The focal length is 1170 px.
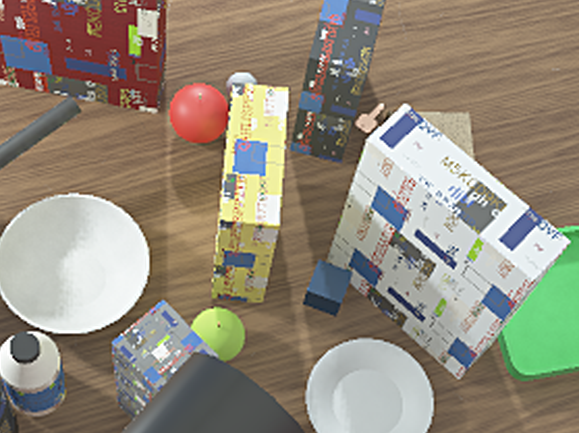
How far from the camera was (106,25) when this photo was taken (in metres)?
1.31

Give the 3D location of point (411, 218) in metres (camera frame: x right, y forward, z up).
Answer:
(0.122, 1.173, -0.003)

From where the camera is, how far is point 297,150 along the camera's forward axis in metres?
1.45

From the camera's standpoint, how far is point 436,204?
1.12 meters

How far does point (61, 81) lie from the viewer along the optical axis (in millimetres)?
1429

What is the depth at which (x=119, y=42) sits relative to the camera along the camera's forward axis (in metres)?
1.33

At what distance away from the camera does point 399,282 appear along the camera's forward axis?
4.233 ft

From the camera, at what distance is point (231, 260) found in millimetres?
1259

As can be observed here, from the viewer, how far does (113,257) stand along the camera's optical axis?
1.36 meters

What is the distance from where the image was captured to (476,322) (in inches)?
48.07
